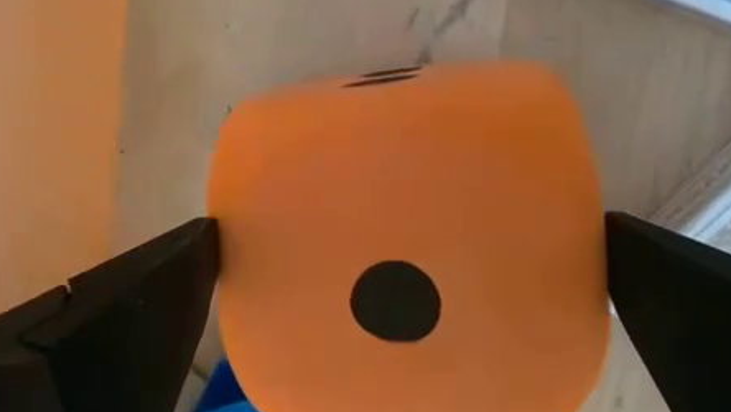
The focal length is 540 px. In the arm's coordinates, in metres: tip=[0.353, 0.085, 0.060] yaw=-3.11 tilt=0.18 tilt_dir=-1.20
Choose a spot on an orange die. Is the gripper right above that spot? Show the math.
Orange die: at (399, 167)
Spot straight below the gripper: (404, 232)
Error right in the image ≈ -0.001 m
Error up in the image ≈ 0.016 m
Image right, in the arm's axes = (cos(yaw), sin(yaw)) = (cos(-3.11), sin(-3.11)) = (-1.000, -0.032)
Image up, in the arm's axes = (-sin(yaw), cos(yaw)) = (0.032, -1.000)
Move = error right * image right + error up * image up = -0.001 * (-1.000, -0.032) + 0.016 * (0.032, -1.000) = (0.002, -0.016) m
Goal = tip + move = (0.353, 0.085) + (0.002, -0.016) = (0.355, 0.069) m
Distance to move = sqrt(0.002^2 + (-0.016)^2) = 0.016 m
Lined up (within 0.02 m)? 0.016 < 0.02, so yes
